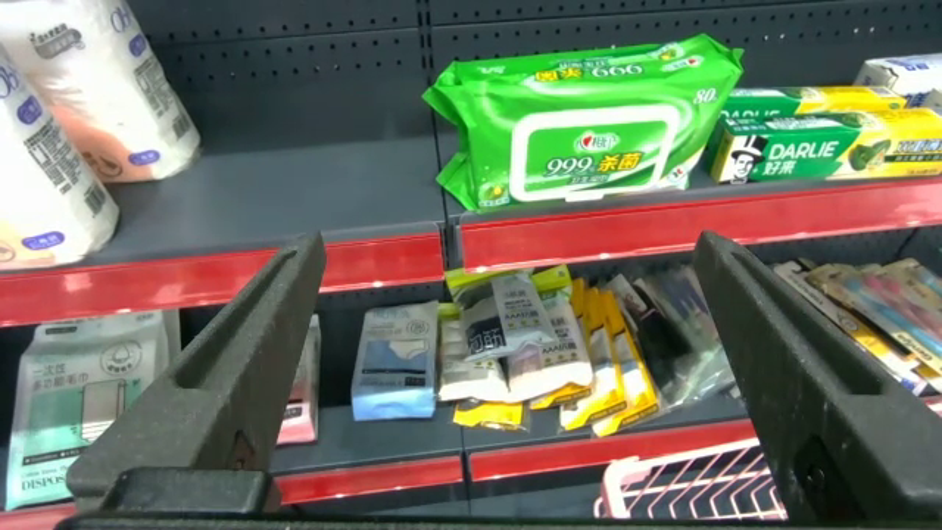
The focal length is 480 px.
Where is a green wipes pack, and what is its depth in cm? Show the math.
Location: (582, 125)
Edge pixels: (461, 137), (720, 108)
Size in the image = √((720 − 461)² + (137 − 108)²) = 261 px
True size ≈ 18.8 cm
Distance = focal length × true size / size in the image = 480 × 18.8 / 261 = 34.6 cm
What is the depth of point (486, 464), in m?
0.73
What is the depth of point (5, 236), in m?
0.32
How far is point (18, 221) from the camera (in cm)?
32.4
